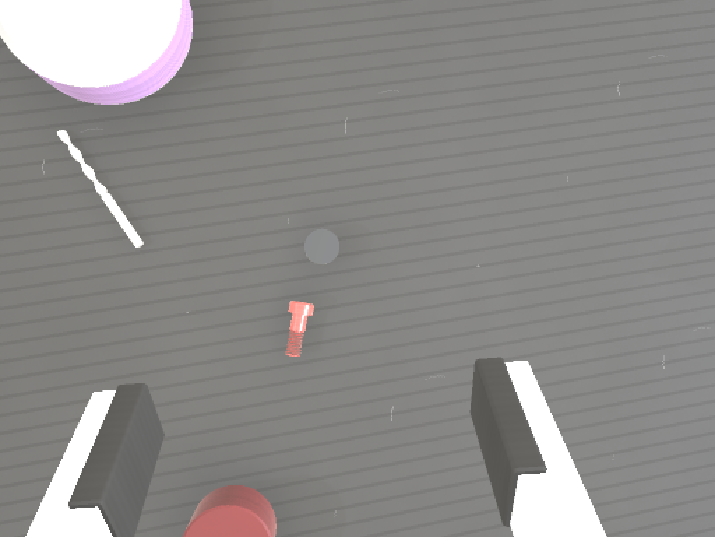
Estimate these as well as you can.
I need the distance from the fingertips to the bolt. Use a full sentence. The distance separating the bolt from the fingertips is 147 mm.
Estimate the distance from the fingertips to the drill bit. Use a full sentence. From the fingertips, the distance to the drill bit comes to 200 mm.
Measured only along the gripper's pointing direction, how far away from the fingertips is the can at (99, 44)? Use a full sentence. The forward offset of the can at (99, 44) from the gripper's fingertips along the gripper's pointing direction is 175 mm.
